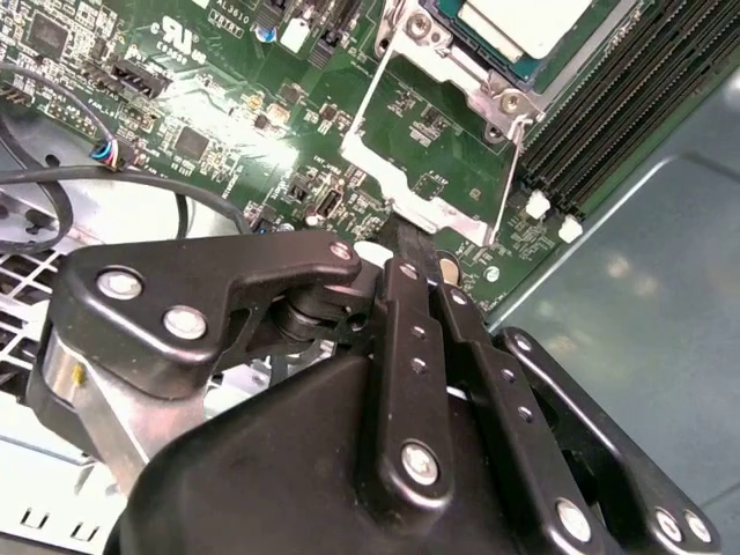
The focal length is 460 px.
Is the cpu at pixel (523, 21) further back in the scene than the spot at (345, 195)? No
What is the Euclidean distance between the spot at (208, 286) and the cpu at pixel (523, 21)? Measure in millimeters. 146
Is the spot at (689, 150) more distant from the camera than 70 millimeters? Yes
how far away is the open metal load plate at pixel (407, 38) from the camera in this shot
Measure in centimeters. 16.4
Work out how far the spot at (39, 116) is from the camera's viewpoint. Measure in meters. 0.189
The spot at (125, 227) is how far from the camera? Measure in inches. 8.6
